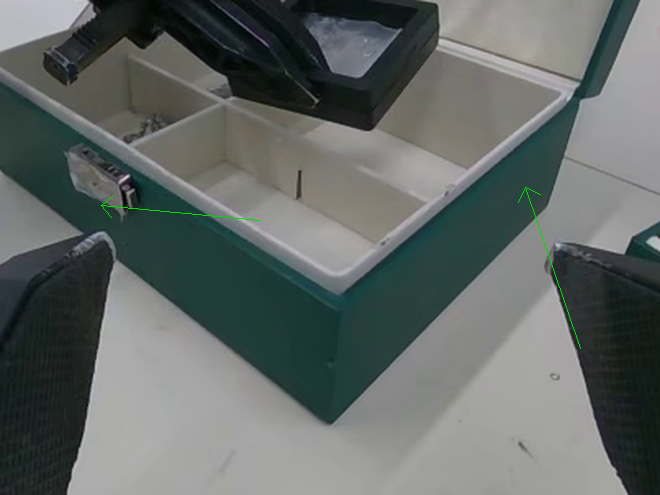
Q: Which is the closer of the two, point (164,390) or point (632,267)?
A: point (632,267)
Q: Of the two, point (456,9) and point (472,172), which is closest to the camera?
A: point (472,172)
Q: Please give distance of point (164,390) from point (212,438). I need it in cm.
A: 2.6
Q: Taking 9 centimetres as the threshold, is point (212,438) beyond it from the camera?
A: Yep
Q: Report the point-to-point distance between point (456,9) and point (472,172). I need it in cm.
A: 13.8
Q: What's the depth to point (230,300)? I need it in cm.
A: 22.7
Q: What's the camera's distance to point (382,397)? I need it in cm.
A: 23.0
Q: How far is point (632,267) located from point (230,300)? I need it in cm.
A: 15.8
